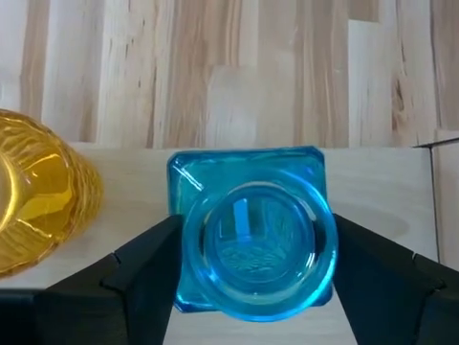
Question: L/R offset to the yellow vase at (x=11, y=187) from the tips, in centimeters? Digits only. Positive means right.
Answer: -9.1

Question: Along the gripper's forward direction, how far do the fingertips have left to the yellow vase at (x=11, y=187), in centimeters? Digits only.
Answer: 0.8

